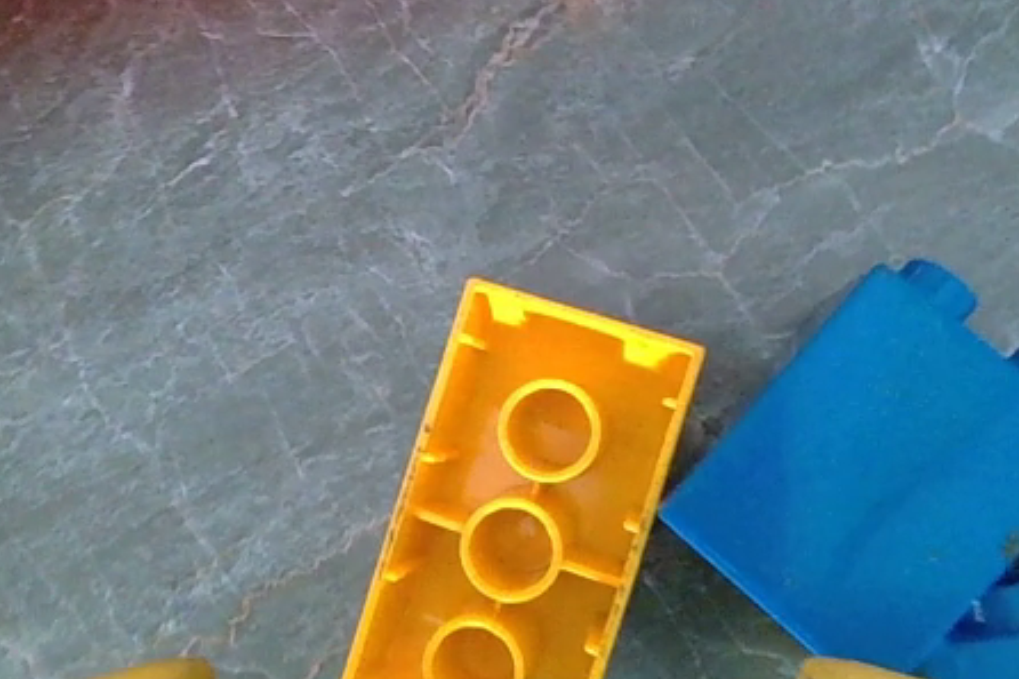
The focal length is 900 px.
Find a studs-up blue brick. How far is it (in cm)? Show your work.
Location: (883, 483)
Edges: (769, 612), (997, 353)
Size in the image = √((997 - 769)² + (612 - 353)²) = 345 px
True size ≈ 3.8 cm
Depth = focal length · true size / size in the image = 900 · 3.8 / 345 = 9.9 cm
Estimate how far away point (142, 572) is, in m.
0.146
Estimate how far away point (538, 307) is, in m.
0.114
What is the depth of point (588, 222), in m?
0.137
